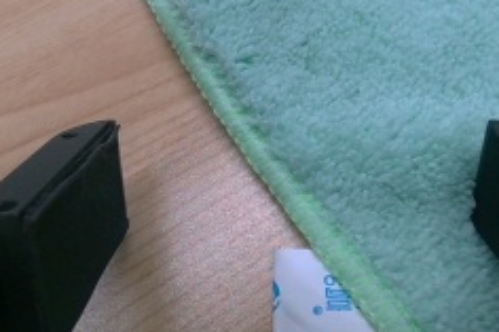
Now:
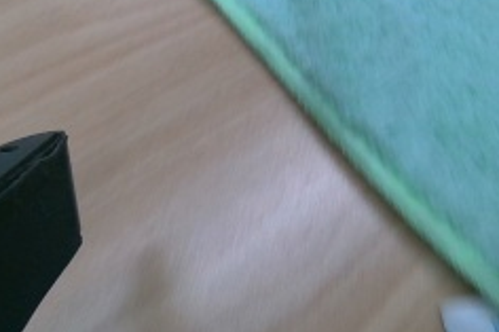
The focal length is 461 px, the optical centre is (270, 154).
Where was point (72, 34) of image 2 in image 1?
out of view
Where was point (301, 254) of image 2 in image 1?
out of view
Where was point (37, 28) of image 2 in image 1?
out of view
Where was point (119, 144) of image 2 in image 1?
hidden
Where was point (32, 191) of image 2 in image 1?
on the gripper
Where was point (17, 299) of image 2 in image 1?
on the gripper
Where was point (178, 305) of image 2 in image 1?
out of view
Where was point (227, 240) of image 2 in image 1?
out of view
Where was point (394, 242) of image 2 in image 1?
out of view
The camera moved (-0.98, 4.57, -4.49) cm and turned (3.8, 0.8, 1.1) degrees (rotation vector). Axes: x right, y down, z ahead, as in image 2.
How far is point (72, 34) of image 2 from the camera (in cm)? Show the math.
Match in image 1: out of view, so can't triangulate
Depth by eye: about 15.8 cm
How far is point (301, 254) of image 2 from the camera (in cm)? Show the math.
Match in image 1: out of view, so can't triangulate
Depth by eye: about 12.4 cm
